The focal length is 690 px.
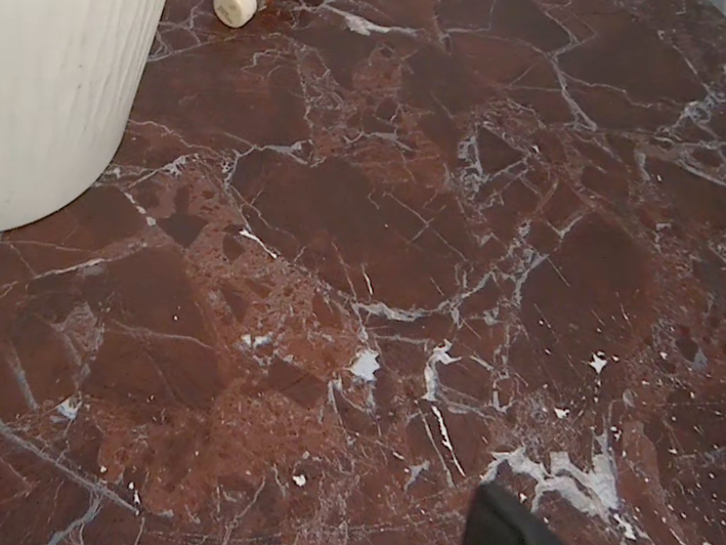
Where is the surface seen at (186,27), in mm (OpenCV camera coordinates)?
(-134, -178, 510)

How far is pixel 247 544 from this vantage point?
359 mm

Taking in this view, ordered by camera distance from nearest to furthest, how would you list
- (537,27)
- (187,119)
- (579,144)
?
(187,119), (579,144), (537,27)

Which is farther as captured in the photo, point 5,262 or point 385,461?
point 385,461

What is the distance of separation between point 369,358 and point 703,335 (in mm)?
247

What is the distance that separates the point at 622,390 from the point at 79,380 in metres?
0.332

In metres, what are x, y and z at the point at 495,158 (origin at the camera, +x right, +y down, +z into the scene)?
(0.093, -0.084, 0.572)

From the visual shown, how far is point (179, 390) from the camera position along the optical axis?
0.377 metres

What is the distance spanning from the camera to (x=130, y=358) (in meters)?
0.372

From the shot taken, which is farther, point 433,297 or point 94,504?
point 433,297

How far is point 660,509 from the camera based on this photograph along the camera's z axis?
474 mm

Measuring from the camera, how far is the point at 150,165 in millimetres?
435

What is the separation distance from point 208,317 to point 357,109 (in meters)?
0.215

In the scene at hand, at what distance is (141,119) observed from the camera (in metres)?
0.450

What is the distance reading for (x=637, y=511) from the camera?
1.534 ft

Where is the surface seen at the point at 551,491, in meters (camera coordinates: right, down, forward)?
(0.092, 0.105, 0.449)

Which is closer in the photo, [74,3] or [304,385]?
[74,3]

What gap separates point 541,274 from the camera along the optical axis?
53.1 centimetres

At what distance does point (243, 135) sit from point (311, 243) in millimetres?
89

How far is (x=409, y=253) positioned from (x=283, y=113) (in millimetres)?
128

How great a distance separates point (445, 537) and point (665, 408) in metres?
0.181

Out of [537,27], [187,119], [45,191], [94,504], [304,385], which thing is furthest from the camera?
[537,27]

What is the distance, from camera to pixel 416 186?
20.62 inches
